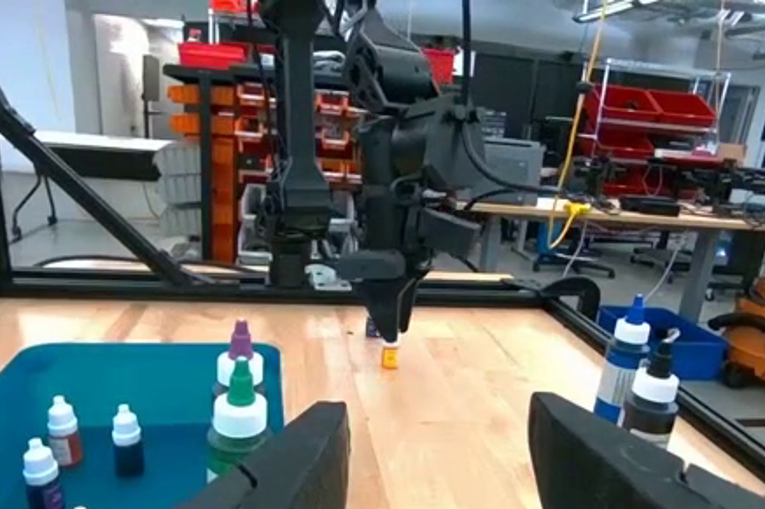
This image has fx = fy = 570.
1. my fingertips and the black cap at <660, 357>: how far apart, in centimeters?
Roughly 32.7 cm.
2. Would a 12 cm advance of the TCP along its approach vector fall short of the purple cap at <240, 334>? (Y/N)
Y
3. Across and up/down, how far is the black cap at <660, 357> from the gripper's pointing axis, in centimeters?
In the gripper's frame, pointing the fingers straight at the black cap at <660, 357> calls for a shift of 17.7 cm to the right and 10.5 cm down.
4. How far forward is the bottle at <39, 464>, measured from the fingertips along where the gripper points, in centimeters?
Approx. 18.0 cm.
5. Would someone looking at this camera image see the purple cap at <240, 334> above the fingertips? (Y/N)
Y.
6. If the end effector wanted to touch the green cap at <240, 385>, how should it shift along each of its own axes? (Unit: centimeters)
The TCP reaches the green cap at <240, 385> after a tool-frame translation of 8.6 cm to the left, 8.2 cm down and 16.9 cm forward.
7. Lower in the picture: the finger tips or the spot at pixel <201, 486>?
The spot at pixel <201, 486> is lower in the picture.
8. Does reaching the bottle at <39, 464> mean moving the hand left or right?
Hmm, left.
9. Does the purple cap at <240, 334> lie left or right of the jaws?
Left for the purple cap at <240, 334>.
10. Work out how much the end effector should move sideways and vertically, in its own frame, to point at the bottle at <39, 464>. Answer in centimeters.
The in-plane displacement from the gripper axis to the bottle at <39, 464> amounts to 21.2 cm to the left and 13.9 cm down.
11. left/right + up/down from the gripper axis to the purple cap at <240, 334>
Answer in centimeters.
You'd move 9.8 cm to the left and 7.5 cm down.
